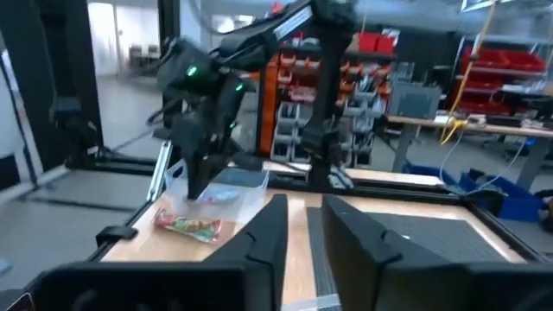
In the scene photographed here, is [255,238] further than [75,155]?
No

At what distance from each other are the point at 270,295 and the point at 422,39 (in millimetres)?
5166

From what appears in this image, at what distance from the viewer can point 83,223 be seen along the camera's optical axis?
185.8 cm

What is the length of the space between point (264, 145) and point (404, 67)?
2985 mm

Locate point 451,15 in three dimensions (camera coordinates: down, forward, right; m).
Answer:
(-2.177, 4.226, 2.666)

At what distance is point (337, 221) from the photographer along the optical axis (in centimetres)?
8.5

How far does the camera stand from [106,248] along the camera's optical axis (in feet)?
1.454

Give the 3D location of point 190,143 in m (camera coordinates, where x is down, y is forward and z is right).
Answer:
(-0.019, 0.400, -0.126)

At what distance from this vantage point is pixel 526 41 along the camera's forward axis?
4.163m

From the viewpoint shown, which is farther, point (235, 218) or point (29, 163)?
point (29, 163)

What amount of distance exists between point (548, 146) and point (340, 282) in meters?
3.407

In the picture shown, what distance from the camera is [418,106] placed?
2.157 meters

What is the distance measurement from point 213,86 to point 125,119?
3.302 m

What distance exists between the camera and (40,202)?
204.9 cm

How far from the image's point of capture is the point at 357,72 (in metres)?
2.134

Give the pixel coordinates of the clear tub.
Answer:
[226,187]

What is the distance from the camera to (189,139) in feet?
1.298

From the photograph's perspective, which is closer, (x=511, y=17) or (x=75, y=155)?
(x=75, y=155)
